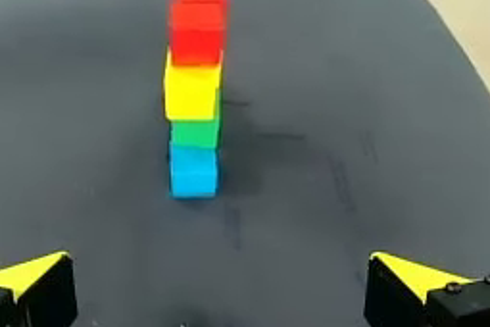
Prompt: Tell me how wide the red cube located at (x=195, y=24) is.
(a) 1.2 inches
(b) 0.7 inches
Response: a

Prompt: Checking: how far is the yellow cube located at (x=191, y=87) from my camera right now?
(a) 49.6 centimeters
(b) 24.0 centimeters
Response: b

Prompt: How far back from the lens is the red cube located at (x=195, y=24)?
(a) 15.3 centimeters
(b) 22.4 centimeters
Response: b

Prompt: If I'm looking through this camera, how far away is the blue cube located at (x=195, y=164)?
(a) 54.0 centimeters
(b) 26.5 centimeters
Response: b

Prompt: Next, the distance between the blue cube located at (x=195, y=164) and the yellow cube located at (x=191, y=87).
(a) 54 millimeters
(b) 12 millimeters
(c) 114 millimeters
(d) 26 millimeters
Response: a

